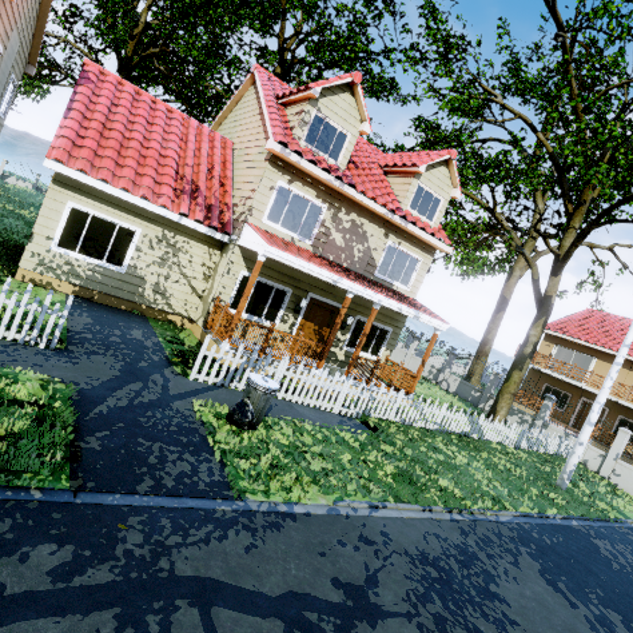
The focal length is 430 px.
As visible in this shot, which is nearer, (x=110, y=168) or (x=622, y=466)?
(x=110, y=168)

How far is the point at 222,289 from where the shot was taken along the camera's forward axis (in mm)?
12983

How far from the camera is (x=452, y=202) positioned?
26.6 meters

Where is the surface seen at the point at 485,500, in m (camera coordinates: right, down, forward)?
(3.83, 4.16, 10.23)

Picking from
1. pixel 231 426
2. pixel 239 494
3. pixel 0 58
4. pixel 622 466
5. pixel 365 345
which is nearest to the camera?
pixel 239 494

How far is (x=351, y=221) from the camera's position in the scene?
14746mm

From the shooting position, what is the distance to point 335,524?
670cm

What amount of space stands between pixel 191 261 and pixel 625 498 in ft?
62.3

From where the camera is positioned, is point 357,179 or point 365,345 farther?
point 365,345

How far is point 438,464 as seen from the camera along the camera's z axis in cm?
1105

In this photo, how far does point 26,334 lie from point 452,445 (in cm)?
1205

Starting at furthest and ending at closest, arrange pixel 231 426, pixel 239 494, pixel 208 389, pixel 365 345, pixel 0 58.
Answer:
pixel 365 345
pixel 0 58
pixel 208 389
pixel 231 426
pixel 239 494

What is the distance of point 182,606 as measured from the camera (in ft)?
13.3

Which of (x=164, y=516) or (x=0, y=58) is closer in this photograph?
(x=164, y=516)

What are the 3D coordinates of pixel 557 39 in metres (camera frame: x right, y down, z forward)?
(8.81, -10.23, 15.67)

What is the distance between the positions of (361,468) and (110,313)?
25.7 feet

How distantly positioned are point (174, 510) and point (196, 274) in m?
9.09

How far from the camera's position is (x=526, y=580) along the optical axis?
25.1 feet

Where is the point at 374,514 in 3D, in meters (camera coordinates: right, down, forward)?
(0.97, 3.36, 7.57)

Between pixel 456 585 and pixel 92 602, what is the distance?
5021 millimetres

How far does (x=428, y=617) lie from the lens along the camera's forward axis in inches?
217

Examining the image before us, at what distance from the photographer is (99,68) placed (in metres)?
12.7

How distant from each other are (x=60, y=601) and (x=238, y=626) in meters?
1.59
